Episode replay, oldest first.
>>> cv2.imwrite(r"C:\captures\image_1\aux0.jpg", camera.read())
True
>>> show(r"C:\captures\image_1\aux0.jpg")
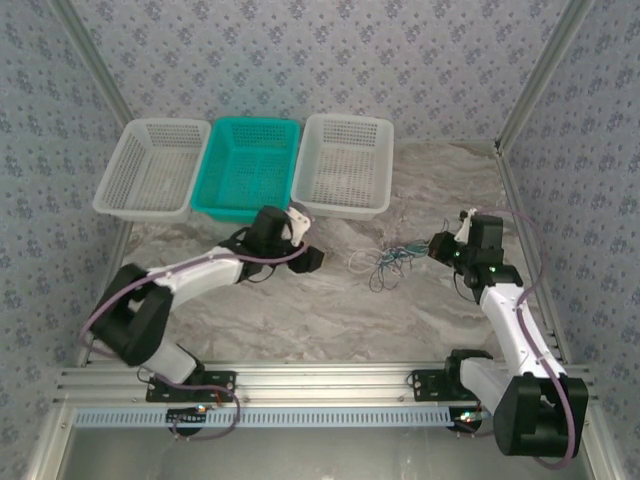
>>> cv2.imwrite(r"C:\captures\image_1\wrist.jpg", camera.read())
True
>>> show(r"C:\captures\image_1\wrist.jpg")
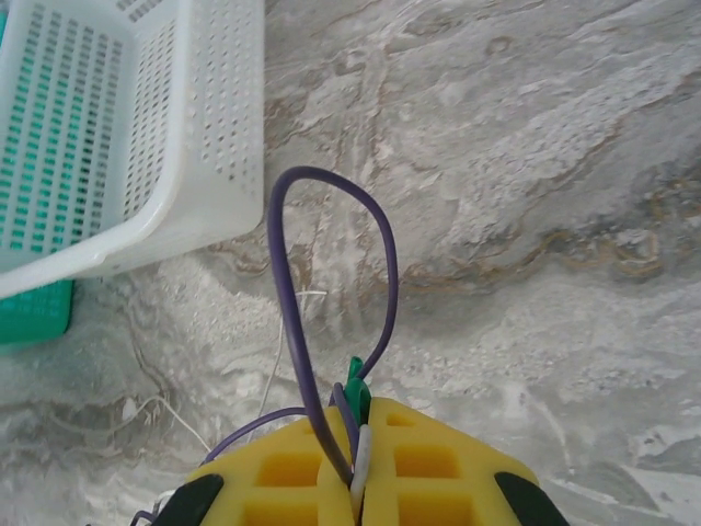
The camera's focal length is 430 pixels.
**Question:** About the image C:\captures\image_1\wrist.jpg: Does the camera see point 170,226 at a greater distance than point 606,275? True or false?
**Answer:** True

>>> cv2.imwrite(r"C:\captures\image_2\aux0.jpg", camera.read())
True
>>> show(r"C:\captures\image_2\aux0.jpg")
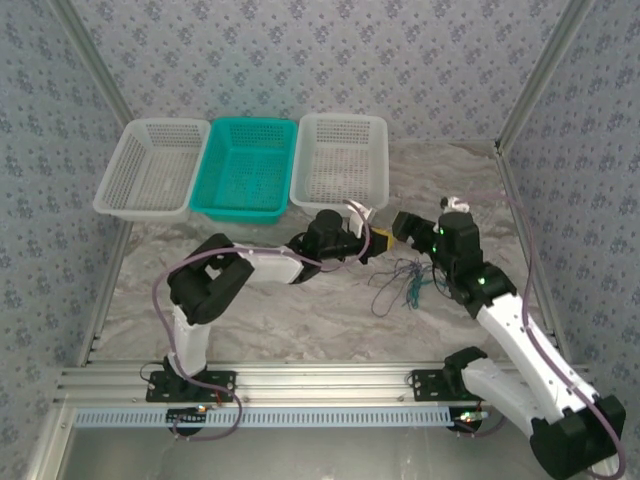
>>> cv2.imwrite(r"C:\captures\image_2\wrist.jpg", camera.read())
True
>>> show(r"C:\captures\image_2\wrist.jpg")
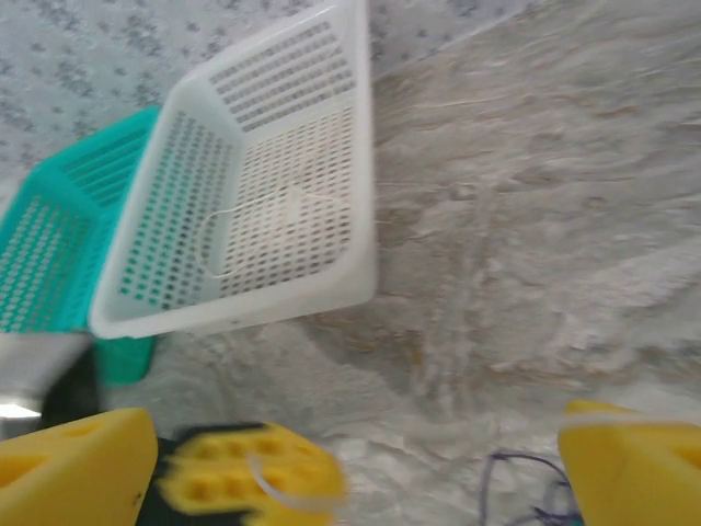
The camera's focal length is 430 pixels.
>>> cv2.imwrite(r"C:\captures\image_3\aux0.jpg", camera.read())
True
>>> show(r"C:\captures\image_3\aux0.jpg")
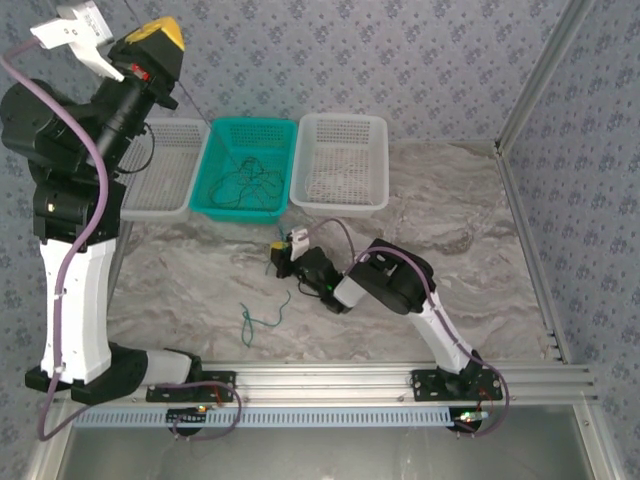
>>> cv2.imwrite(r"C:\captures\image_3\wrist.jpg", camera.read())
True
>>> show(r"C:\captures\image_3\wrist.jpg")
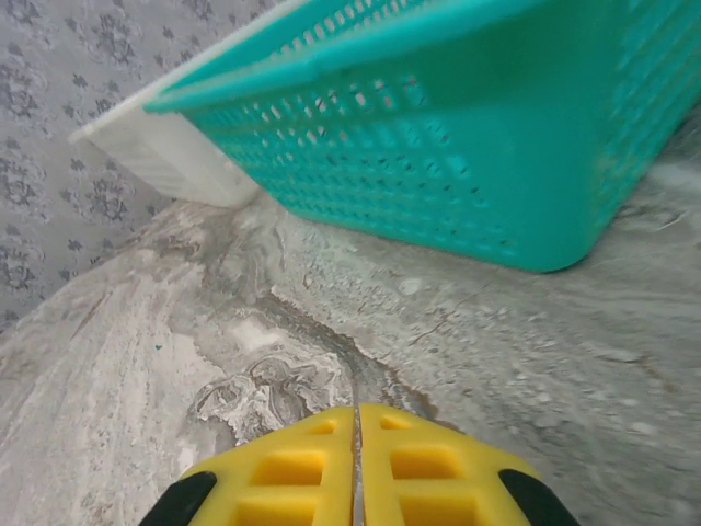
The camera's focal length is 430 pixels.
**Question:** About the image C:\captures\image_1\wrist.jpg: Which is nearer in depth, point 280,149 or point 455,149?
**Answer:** point 455,149

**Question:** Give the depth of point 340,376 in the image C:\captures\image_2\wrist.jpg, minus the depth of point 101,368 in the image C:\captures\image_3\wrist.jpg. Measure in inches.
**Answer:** 3.8

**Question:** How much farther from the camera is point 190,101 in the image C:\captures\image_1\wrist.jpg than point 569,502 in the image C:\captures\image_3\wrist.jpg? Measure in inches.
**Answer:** 4.4

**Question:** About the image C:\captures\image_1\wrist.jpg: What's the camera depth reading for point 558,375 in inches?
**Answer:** 7.6

